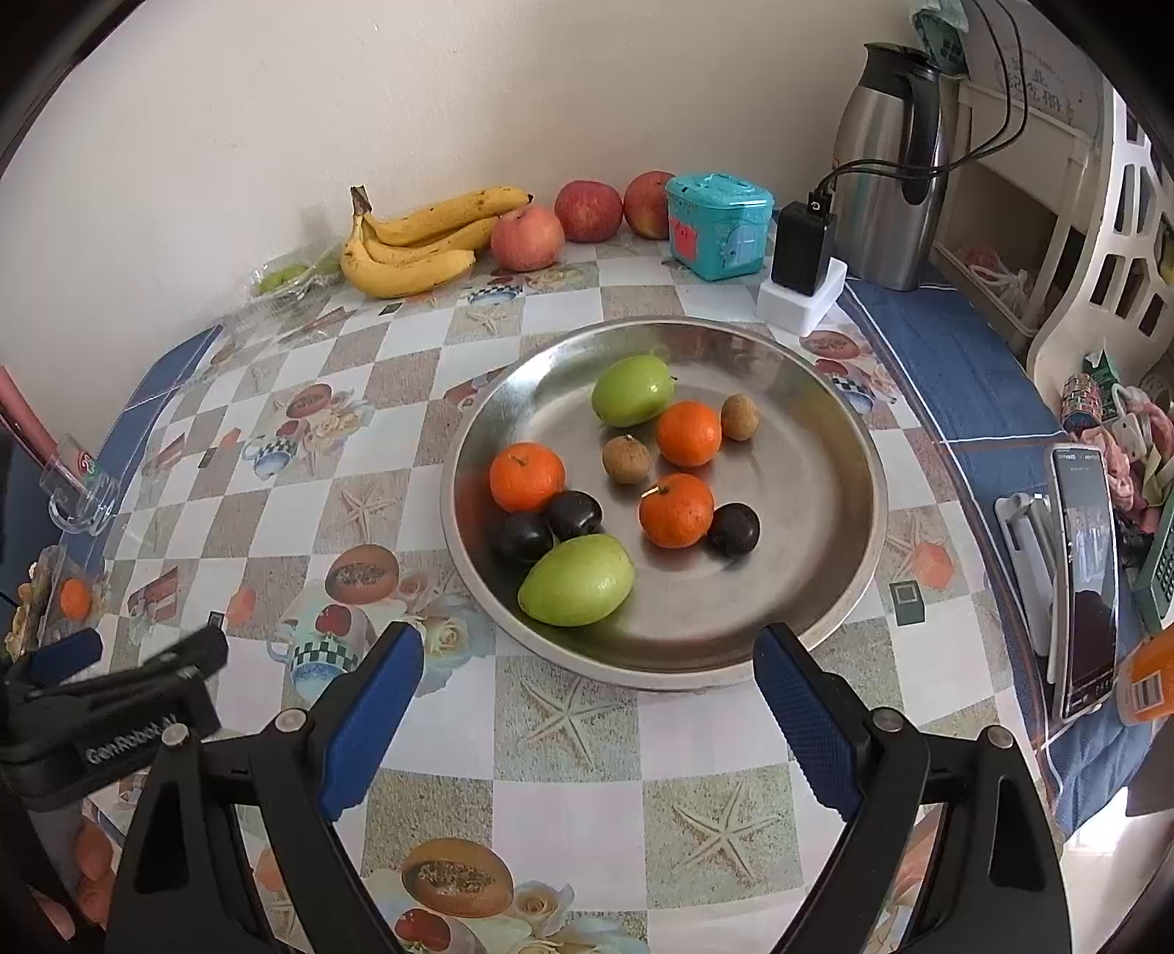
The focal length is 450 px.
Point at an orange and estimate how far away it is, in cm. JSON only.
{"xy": [674, 508], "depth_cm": 20.3}
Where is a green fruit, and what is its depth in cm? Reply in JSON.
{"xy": [580, 581], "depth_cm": 18.2}
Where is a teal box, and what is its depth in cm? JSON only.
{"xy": [719, 216], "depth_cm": 29.7}
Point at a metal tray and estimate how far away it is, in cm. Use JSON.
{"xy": [687, 627], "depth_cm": 20.1}
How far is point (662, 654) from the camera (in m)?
0.189
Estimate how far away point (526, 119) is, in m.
0.365
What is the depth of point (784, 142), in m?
0.371
